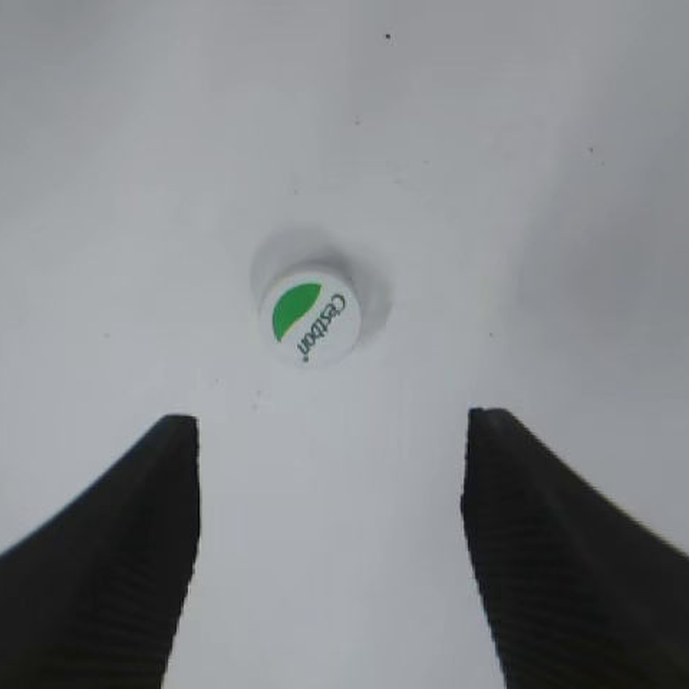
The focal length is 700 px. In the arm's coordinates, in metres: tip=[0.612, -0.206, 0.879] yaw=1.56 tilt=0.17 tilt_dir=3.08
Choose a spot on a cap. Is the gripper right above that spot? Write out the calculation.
Cap: pixel (309, 320)
Spot straight below the gripper: (328, 333)
Error right in the image ≈ -0.005 m
Error up in the image ≈ 0.004 m
Image right, in the arm's axes = (cos(yaw), sin(yaw)) = (cos(1.56), sin(1.56)) = (0.011, 1.000)
Image up, in the arm's axes = (-sin(yaw), cos(yaw)) = (-1.000, 0.011)
Move = error right * image right + error up * image up = -0.005 * (0.011, 1.000) + 0.004 * (-1.000, 0.011) = (-0.004, -0.005) m
Target = tip + move = (0.612, -0.206) + (-0.004, -0.005) = (0.608, -0.211) m
Length of the move = sqrt((-0.004)^2 + (-0.005)^2) = 0.006 m
Lined up (within 0.02 m)? 0.006 < 0.02, so yes
